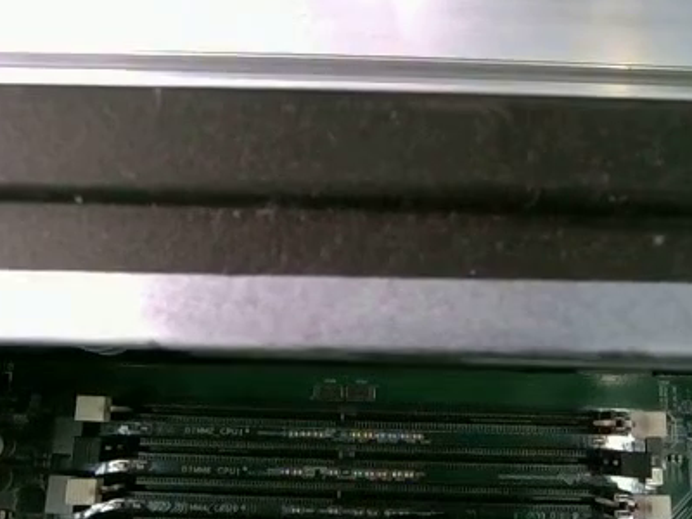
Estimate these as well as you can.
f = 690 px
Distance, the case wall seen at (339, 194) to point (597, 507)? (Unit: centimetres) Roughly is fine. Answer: 16 cm.
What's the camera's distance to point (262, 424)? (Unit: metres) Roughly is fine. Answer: 0.19 m.
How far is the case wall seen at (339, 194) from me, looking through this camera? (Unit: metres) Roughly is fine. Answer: 0.05 m.
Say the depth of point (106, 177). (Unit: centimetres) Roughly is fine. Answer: 5 cm.
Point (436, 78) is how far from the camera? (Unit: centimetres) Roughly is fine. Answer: 24 cm.
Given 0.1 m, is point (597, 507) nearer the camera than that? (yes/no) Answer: No.
